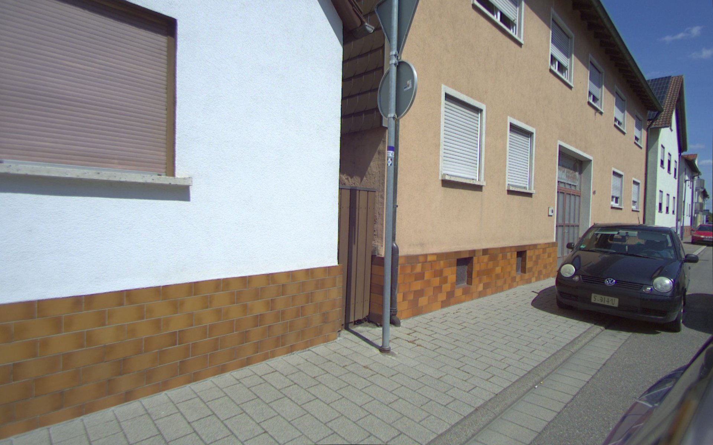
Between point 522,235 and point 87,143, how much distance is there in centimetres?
775

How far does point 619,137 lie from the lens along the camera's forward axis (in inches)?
552

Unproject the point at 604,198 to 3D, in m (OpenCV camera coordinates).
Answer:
(8.69, -0.65, 12.69)

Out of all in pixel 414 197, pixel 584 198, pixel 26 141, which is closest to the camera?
pixel 26 141

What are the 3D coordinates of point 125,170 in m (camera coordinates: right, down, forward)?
(-1.76, -0.36, 2.88)

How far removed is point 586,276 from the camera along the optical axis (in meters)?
5.44

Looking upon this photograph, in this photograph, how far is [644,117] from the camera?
17921mm

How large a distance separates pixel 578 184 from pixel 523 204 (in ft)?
16.6

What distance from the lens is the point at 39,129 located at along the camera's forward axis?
7.92ft

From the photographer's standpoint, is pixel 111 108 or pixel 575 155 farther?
pixel 575 155

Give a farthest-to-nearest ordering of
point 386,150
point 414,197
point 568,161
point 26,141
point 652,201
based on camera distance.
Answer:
point 652,201, point 568,161, point 414,197, point 386,150, point 26,141

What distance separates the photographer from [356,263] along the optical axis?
4605 mm

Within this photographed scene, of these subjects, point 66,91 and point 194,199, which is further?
point 194,199

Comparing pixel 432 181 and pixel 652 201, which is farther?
pixel 652 201

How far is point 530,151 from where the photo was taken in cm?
821

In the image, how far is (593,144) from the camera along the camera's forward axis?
37.8ft

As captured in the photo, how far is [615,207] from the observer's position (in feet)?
45.4

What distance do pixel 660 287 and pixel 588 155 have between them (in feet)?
25.4

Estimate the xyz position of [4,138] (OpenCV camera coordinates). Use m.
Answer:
(-2.16, -0.48, 2.29)

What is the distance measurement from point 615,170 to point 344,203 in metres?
13.9

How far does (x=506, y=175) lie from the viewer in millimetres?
7296

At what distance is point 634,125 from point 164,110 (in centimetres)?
1919

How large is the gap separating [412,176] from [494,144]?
259cm
